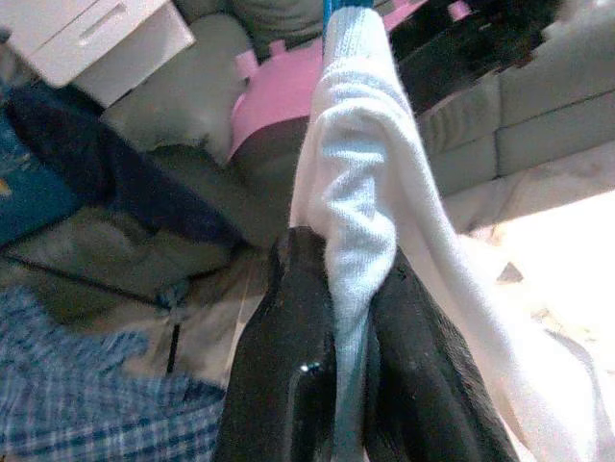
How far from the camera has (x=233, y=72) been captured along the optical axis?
1.035 metres

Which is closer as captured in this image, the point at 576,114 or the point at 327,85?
the point at 327,85

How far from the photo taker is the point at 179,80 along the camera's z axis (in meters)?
0.919

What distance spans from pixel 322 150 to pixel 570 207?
103.0 cm

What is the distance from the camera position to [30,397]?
378mm

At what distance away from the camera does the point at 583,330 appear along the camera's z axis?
2.464 feet

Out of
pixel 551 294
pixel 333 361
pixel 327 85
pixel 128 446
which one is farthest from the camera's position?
pixel 551 294

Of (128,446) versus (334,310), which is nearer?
(334,310)

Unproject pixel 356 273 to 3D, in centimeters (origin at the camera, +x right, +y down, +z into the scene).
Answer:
(0.9, 0.7, 6.7)

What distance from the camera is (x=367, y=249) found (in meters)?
0.068

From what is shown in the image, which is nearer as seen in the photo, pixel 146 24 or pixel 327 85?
pixel 327 85

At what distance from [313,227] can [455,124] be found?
0.800m

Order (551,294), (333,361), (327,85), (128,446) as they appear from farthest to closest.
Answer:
(551,294) → (128,446) → (327,85) → (333,361)

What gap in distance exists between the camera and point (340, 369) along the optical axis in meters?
0.065

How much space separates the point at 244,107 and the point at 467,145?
1.701 ft

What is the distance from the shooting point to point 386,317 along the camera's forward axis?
2.45 inches

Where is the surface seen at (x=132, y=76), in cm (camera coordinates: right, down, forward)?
(-45.5, -40.9, 100.5)

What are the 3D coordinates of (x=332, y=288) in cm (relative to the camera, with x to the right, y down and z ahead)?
(0.5, 1.0, 6.7)

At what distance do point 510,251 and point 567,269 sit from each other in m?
0.118

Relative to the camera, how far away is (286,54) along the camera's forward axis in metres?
1.044

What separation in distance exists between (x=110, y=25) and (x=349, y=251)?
106.5 cm

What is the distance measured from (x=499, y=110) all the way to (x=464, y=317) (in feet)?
2.674

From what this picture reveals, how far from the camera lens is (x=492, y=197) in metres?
0.996
